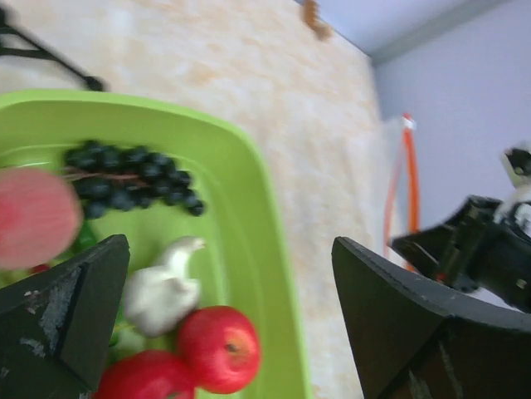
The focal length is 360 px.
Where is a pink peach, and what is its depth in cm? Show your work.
Position in the image: (22, 218)
Opposite edges: (18, 168), (27, 267)
Apparent size = √((27 - 18)² + (267 - 168)²) = 99 px
Physical size ≈ 6.5 cm
Depth = focal length · physical size / apparent size = 360 · 6.5 / 99 = 23.6 cm
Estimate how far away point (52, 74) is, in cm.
32.7
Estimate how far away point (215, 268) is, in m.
0.401
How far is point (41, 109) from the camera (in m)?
0.243
